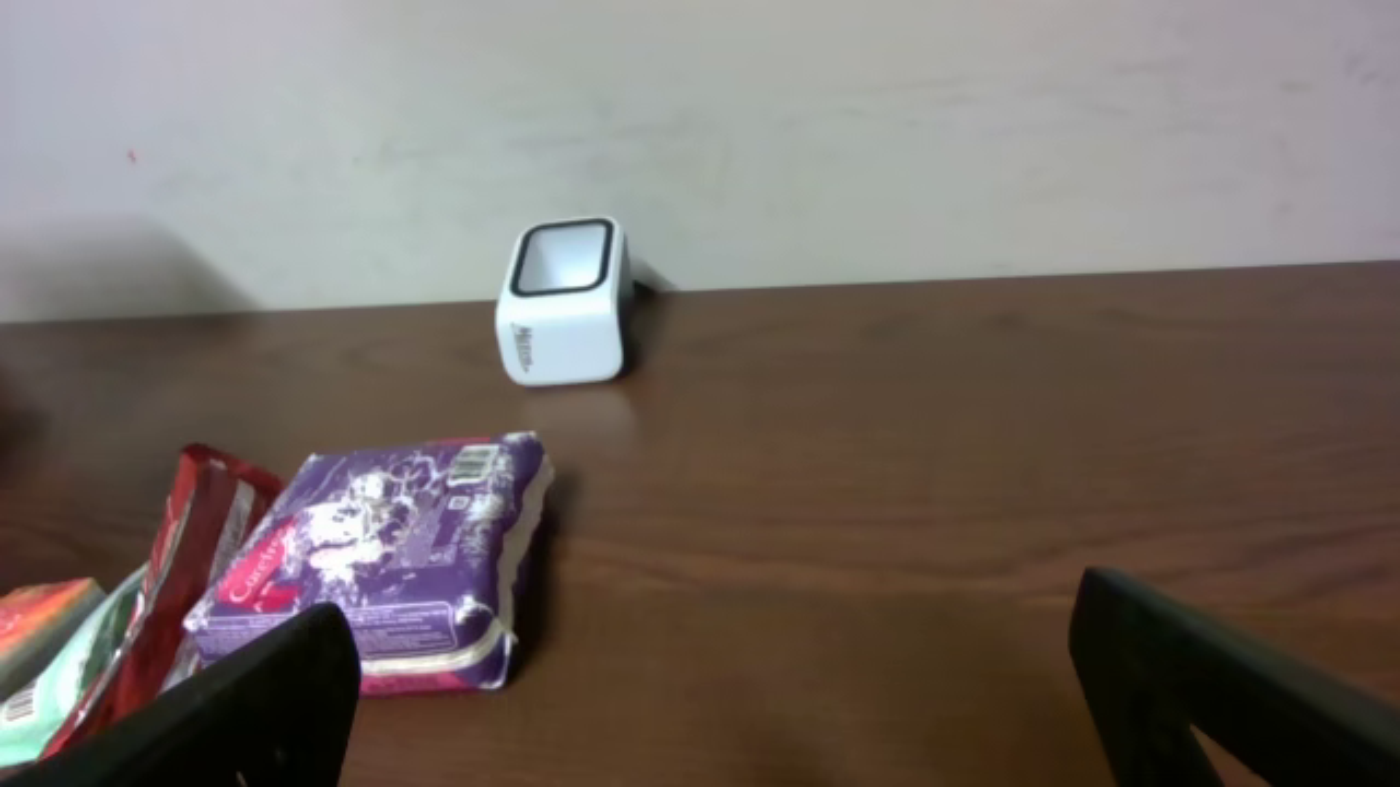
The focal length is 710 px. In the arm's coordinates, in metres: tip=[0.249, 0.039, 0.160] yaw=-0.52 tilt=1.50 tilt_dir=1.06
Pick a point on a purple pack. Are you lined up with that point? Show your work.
Purple pack: pixel (390, 536)
Where the gripper would land if lowered vertically: below the picture
Error right in the picture ≈ -0.141 m
Error up in the picture ≈ 0.166 m
Picture right, in the arm's axes = (cos(yaw), sin(yaw)) = (cos(-0.52), sin(-0.52)) = (0.868, -0.497)
Picture up, in the arm's axes = (-sin(yaw), cos(yaw)) = (0.497, 0.868)
Move = error right × picture right + error up × picture up = -0.141 × (0.868, -0.497) + 0.166 × (0.497, 0.868) = (-0.040, 0.214) m
Target = tip + move = (0.249, 0.039) + (-0.040, 0.214) = (0.209, 0.253) m
Distance to move = √((-0.040)² + 0.214²) = 0.218 m
Lined up (within 0.02 m)? 0.218 ≥ 0.02, so no
